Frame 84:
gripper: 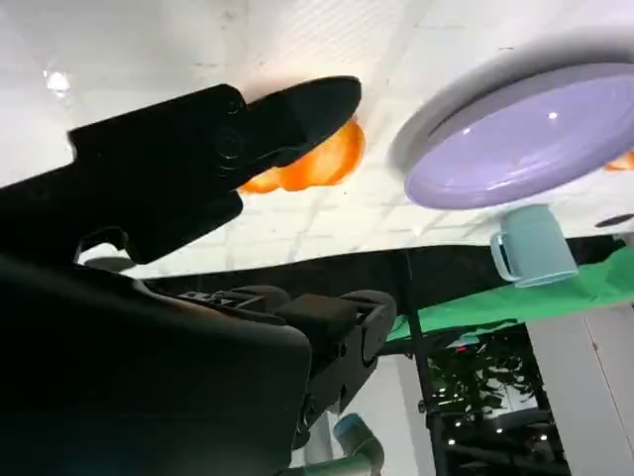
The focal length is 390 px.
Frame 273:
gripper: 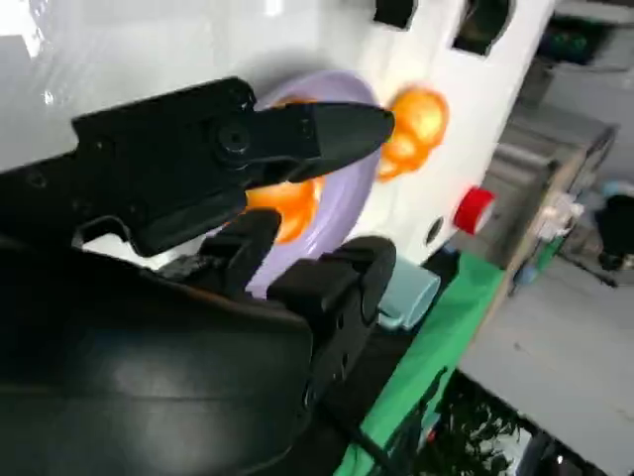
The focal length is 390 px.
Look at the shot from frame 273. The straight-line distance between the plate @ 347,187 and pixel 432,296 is 234 millimeters.
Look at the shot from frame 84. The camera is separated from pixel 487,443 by 4700 millimeters.
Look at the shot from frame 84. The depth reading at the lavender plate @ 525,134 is 321 millimeters.
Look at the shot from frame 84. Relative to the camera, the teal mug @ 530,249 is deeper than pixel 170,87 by 281 millimeters.
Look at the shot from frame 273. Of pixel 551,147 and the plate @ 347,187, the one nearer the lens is the plate @ 347,187.
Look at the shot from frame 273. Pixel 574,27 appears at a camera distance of 2418 millimeters.
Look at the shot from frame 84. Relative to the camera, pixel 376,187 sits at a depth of 389 millimeters.
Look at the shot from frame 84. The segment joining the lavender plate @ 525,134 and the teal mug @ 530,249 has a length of 228 millimeters.
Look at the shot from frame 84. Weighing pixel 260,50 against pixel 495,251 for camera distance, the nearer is pixel 260,50.
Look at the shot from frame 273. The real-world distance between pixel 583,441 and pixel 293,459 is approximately 2513 millimeters.
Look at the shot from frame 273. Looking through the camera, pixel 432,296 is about 526 millimeters away.
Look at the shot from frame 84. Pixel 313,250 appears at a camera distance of 564 millimeters.
